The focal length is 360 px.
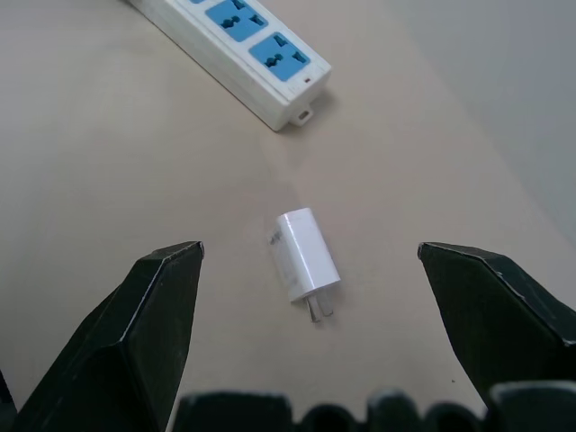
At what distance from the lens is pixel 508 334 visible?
66 mm

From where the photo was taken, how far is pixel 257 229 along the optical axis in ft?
0.766

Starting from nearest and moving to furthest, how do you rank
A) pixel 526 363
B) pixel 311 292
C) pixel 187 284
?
1. pixel 526 363
2. pixel 187 284
3. pixel 311 292

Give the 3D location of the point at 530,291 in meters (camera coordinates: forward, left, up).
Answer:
(0.065, -0.046, -0.014)

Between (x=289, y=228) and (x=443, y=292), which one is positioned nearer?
(x=443, y=292)

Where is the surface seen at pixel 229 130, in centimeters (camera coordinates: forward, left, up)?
(25.6, 3.8, 6.1)

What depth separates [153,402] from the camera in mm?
64

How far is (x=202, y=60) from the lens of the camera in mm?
253

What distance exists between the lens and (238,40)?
24.0 centimetres

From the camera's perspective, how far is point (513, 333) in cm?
6.5

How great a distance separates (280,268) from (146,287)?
15.3 cm

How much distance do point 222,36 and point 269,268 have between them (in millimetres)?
158

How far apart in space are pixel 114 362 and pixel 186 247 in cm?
3.9

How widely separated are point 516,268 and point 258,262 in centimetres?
16.6

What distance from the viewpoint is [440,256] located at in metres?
0.092

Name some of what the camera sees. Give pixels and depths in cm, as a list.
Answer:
- white charger [304, 255]: 19.9 cm

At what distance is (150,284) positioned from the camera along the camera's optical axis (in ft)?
0.223

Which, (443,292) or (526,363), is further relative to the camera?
(443,292)
